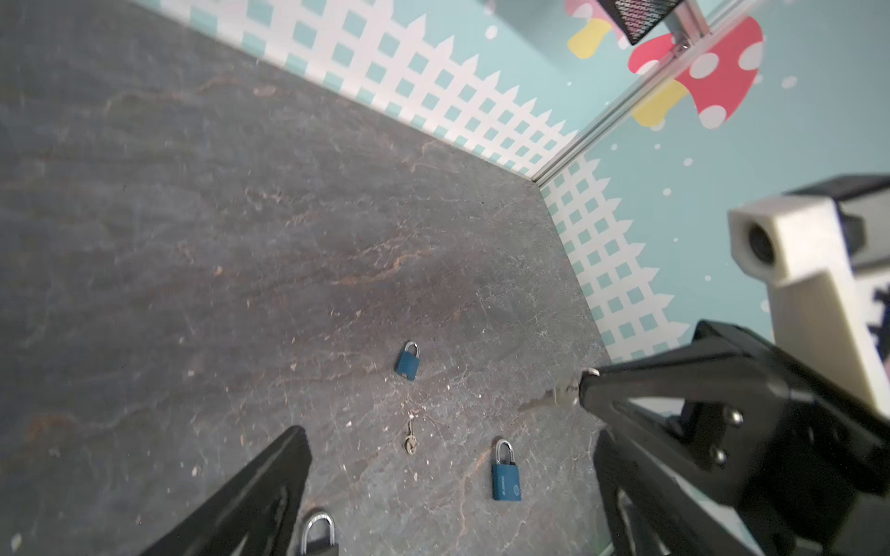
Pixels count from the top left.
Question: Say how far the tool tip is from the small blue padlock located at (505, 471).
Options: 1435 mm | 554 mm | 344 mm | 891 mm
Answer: 344 mm

